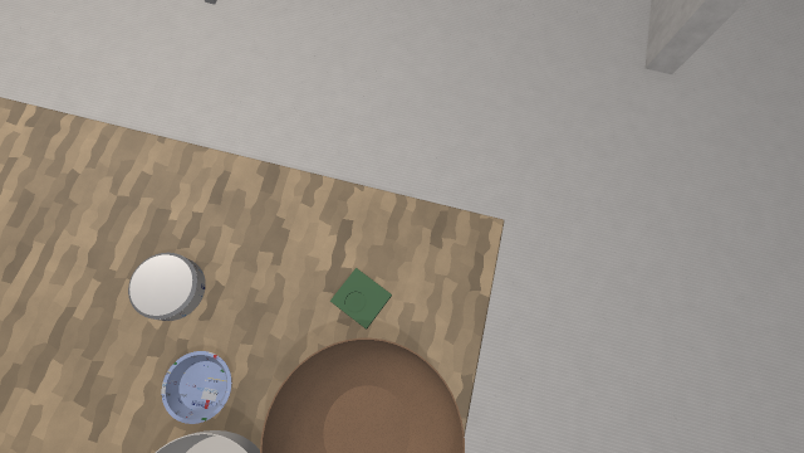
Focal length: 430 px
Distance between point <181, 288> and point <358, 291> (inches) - 9 in
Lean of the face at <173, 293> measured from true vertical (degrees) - 90°
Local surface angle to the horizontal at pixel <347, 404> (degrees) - 0°
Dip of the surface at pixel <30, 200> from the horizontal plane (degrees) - 0°
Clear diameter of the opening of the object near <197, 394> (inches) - 3 in
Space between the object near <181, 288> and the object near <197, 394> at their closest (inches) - 2 in
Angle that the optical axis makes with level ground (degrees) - 73°
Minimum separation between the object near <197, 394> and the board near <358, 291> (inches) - 6 in
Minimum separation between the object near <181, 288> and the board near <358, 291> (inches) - 7 in
